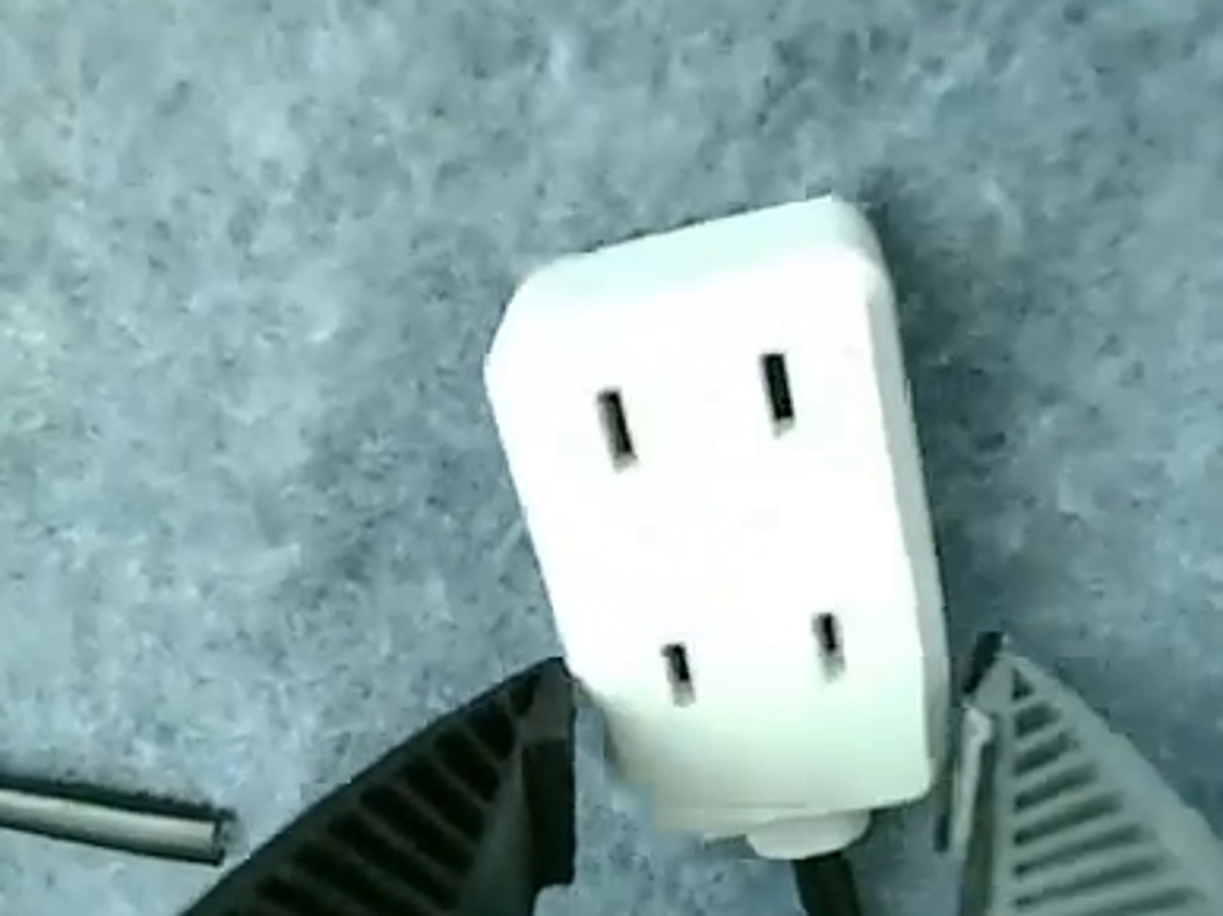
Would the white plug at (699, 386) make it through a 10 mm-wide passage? no
